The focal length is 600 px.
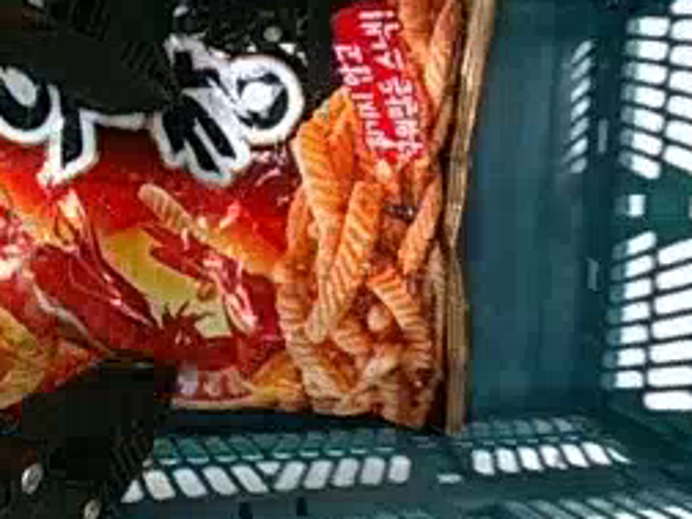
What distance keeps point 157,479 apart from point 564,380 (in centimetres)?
16.9

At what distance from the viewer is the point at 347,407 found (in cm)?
20.7

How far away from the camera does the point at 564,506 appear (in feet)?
0.577

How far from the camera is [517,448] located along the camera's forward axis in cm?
21.7

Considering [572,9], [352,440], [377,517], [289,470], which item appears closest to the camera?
[377,517]

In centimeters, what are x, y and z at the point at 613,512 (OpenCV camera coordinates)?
(7.9, 7.4, 17.2)

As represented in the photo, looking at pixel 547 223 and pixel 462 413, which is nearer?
pixel 462 413

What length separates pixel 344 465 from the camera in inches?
7.89

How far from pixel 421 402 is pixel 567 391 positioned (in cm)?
8.1

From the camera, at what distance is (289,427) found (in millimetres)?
227

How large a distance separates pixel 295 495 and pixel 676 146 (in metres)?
0.181

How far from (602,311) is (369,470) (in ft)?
0.408

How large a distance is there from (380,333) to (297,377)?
3.1cm

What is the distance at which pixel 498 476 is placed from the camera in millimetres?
196

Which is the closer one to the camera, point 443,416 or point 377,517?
point 377,517

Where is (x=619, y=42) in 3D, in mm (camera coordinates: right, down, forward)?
(117, -93, 244)

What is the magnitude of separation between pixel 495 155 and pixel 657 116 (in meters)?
0.064

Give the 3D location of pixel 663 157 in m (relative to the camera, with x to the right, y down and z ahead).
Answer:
(0.122, -0.039, 0.220)

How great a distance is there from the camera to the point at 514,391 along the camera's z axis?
25.5 cm

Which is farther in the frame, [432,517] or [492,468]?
[492,468]

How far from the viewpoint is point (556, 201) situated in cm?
25.3

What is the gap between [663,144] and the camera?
0.220 m

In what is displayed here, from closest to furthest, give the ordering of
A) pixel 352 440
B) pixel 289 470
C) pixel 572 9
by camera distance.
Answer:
pixel 289 470
pixel 352 440
pixel 572 9
